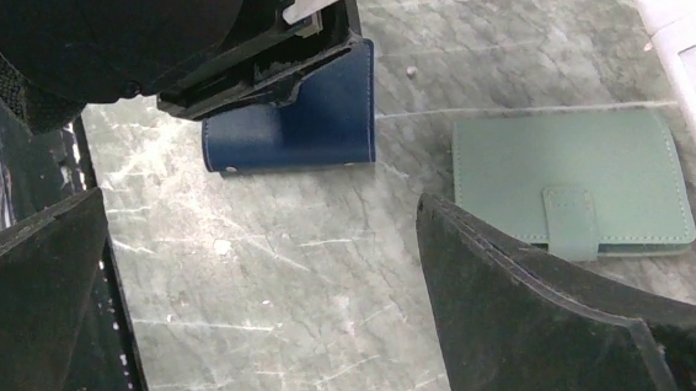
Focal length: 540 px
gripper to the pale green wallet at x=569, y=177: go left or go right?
Right.
